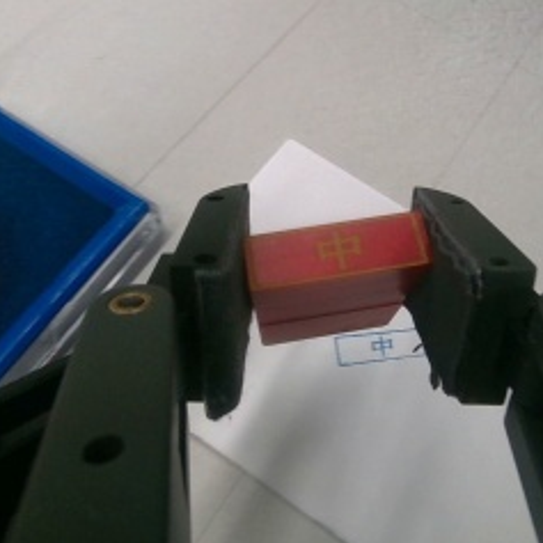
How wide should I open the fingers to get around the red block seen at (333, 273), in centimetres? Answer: 3.4 cm
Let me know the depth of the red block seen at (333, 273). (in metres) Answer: 0.094 m
